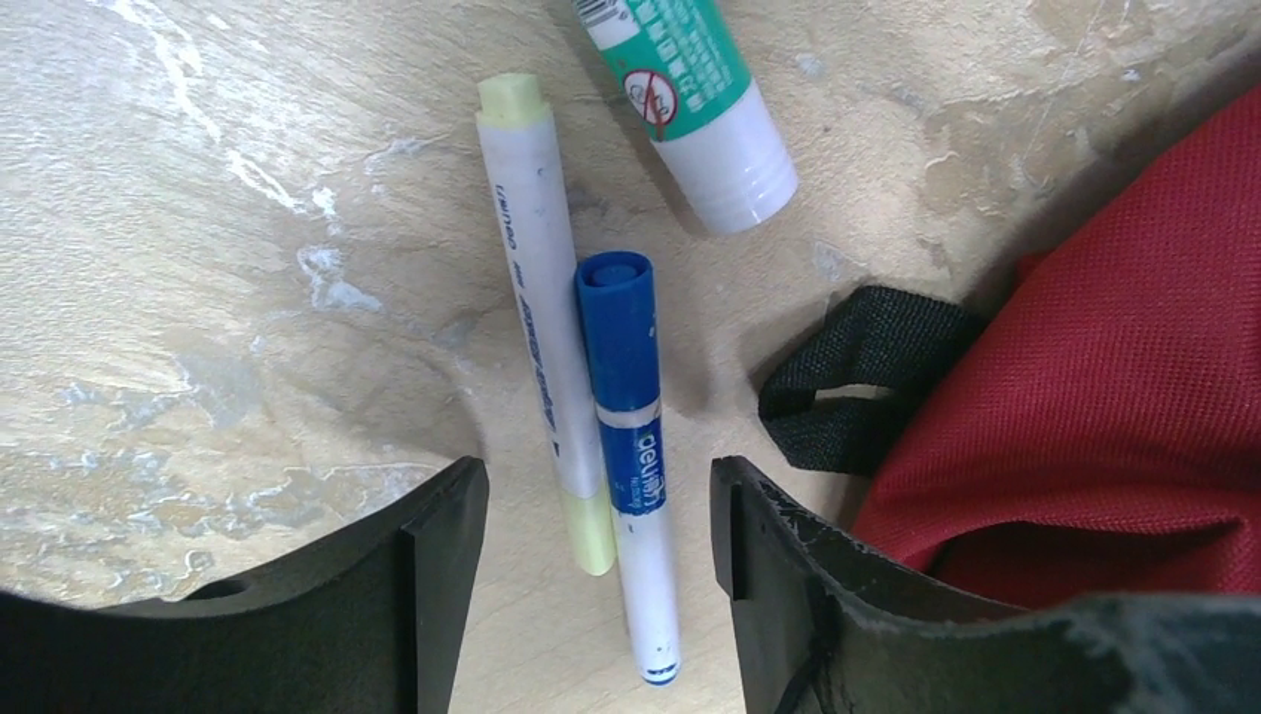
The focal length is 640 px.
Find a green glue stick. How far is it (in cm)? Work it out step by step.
Pixel: (692, 75)
Endpoints: (644, 126), (746, 66)
Span in the image = sqrt((746 - 644)^2 + (126 - 66)^2) = 118 px
Physical span: about 1.9 cm
Depth = focal length * physical span / span in the image = 640 * 1.9 / 118 = 10.3 cm
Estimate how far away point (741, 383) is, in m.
0.157
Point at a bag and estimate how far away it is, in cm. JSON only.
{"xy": [1132, 386], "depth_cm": 12.0}
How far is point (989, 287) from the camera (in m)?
0.156
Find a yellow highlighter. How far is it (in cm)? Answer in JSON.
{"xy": [531, 253], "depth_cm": 11.8}
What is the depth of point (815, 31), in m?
0.116
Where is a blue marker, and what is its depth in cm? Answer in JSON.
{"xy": [623, 402], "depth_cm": 13.4}
